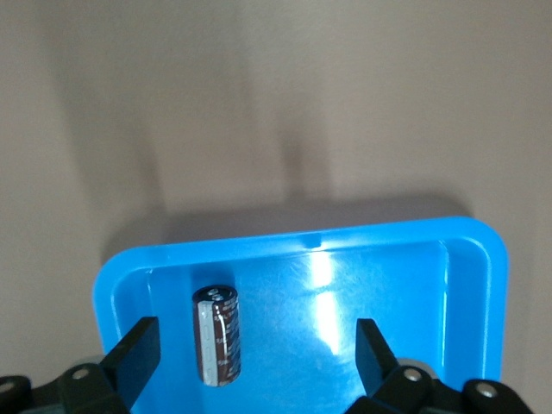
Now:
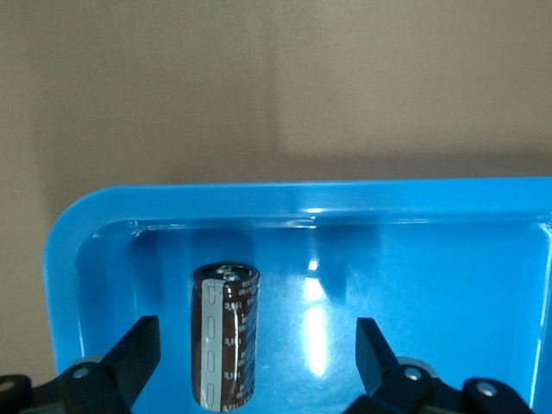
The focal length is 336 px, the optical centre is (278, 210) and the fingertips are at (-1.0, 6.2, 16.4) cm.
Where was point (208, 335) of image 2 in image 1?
[205, 337]
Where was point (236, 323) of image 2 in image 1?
[223, 328]
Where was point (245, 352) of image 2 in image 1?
[231, 346]
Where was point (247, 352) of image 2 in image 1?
[233, 346]
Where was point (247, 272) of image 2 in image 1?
[228, 293]
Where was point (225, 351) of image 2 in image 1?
[217, 347]
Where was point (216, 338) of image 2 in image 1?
[210, 339]
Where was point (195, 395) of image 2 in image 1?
[200, 376]
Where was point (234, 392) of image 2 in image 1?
[226, 373]
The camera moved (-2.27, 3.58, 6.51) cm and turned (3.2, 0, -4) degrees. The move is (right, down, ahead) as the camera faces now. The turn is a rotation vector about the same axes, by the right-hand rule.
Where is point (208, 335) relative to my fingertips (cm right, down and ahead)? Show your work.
Match in image 1: (205, 337)
Lens distortion: small
With the camera's turn undone = (205, 337) rotated by (-3.2, 0, 4) degrees = (194, 353)
Parallax in y = 353 - 335 = 18 px
Pixels from centre = 353 - 210 = 143 px
Depth = (focal length * move down - pixels from centre * move ahead) / parallax = (336 * 3.58 - 143 * 6.51) / 18 = (1202.88 - 930.93) / 18 = 271.95 / 18 = 15.1 cm
Right of the camera = (x - centre x) * depth / focal length = (208 - 278) * 15.1 / 336 = -3.1 cm
Down from the camera = (y - centre y) * depth / focal length = (335 - 210) * 15.1 / 336 = 5.6 cm
From the fingertips = (right, down, depth) - fingertips = (-3.1, 5.6, 15.1) - (-1.0, 6.2, 16.4) = (-2.1, -0.6, -1.3) cm
If I closed now, would that point be between the fingertips? maybe
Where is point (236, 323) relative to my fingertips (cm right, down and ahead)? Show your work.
Match in image 1: (223, 328)
Lens distortion: small
With the camera's turn undone = (223, 328) rotated by (-3.2, 0, 4) degrees = (213, 345)
Parallax in x = 213 - 236 = -23 px
Pixels from centre = 213 - 278 = -65 px
Depth = (focal length * move right - pixels from centre * move ahead) / parallax = (336 * (-2.27) - (-65) * 6.51) / (-23) = (-762.72 - (-423.15)) / (-23) = -339.57 / (-23) = 14.8 cm
Right of the camera = (x - centre x) * depth / focal length = (236 - 278) * 14.8 / 336 = -1.9 cm
Down from the camera = (y - centre y) * depth / focal length = (323 - 210) * 14.8 / 336 = 5.0 cm
From the fingertips = (right, down, depth) - fingertips = (-1.9, 5.0, 14.8) - (-1.0, 6.2, 16.4) = (-0.9, -1.2, -1.6) cm
If I closed now, would that point be between the fingertips? maybe
